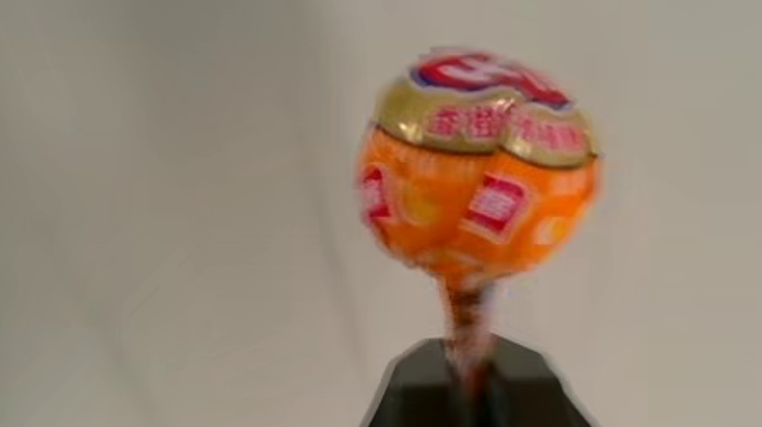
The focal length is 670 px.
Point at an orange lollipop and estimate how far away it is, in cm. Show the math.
Location: (480, 157)
Edges: (365, 143), (545, 255)
Span in pixels = √((545 − 365)² + (255 − 143)²) = 212 px
True span ≈ 2.6 cm
Depth = focal length × true span ÷ span in pixels = 670 × 2.6 ÷ 212 = 8.2 cm
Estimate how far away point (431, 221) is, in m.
0.079
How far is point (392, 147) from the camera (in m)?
0.081
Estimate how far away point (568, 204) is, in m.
0.081
